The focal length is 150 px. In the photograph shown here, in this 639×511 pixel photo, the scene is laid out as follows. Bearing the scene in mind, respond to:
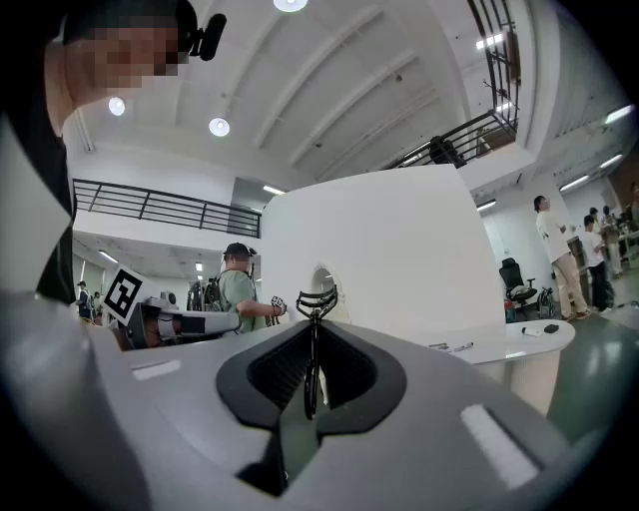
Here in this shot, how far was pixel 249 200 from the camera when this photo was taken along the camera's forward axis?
4.18 metres

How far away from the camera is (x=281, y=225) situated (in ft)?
9.55

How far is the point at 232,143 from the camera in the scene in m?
3.77

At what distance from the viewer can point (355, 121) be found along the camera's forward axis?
3.38 meters

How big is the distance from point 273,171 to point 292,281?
4.03 m

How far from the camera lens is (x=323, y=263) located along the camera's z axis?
5.983 ft

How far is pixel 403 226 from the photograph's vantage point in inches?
45.72

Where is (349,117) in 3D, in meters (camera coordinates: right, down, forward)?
(0.798, -3.740, 3.284)

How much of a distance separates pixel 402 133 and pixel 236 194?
5338mm

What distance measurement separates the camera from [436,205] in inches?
37.74

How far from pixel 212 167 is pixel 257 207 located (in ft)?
5.99

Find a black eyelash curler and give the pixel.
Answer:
[317, 300]

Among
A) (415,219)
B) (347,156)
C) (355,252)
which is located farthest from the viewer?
(347,156)

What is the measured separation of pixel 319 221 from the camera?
6.661 ft

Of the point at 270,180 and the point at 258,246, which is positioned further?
the point at 270,180

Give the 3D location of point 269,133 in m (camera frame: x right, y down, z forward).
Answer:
(-1.570, -3.635, 3.735)

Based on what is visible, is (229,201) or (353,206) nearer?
(353,206)

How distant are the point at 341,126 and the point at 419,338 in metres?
5.03
